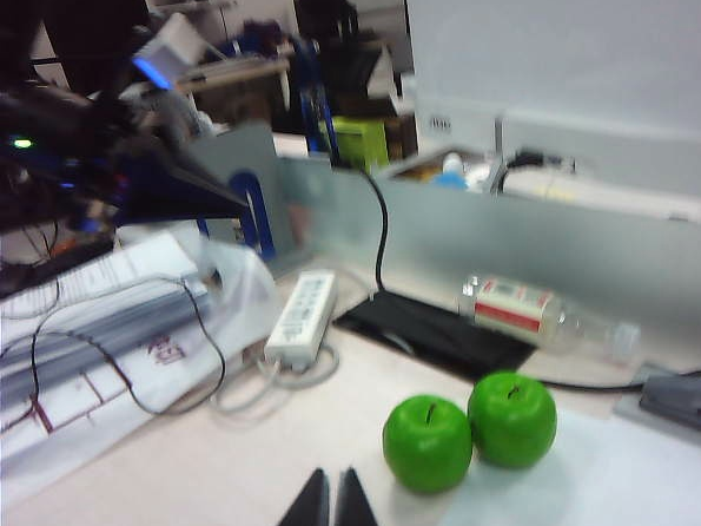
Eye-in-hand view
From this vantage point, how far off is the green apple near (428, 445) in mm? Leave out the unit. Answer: 446
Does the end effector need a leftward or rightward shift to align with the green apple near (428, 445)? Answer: right
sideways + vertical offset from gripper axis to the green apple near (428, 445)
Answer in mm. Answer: right: 41 / down: 278
